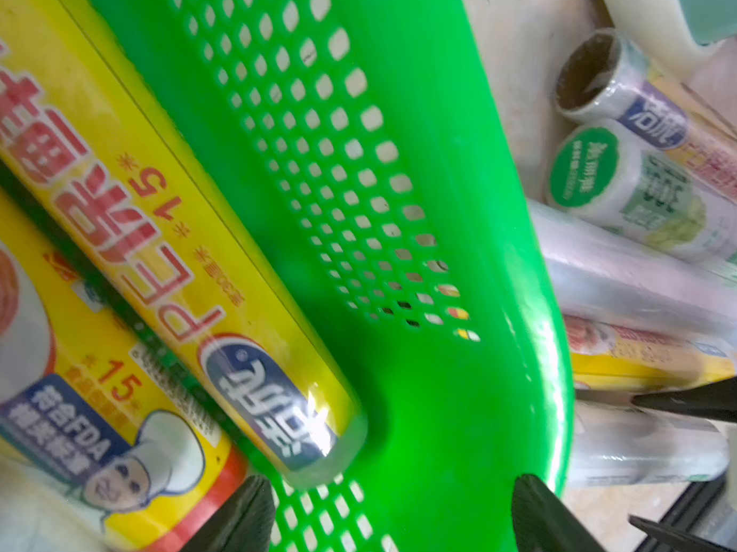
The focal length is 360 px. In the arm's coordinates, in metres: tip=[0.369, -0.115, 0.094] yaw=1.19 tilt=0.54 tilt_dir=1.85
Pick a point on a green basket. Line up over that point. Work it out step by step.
Green basket: at (325, 96)
Spot straight below the gripper: (347, 434)
Error right in the image ~ -0.010 m
Error up in the image ~ 0.097 m
Image right, in the arm's axes = (cos(yaw), sin(yaw)) = (cos(1.19), sin(1.19)) = (0.372, 0.928)
Image up, in the arm's axes = (-sin(yaw), cos(yaw)) = (-0.928, 0.372)
Move = error right * image right + error up * image up = -0.010 * (0.372, 0.928) + 0.097 * (-0.928, 0.372) = (-0.094, 0.027) m
New position = tip + move = (0.369, -0.115) + (-0.094, 0.027) = (0.275, -0.088) m
Length of the move = sqrt((-0.094)**2 + 0.027**2) = 0.098 m
Already lined up (within 0.02 m)? 0.098 >= 0.02, so no
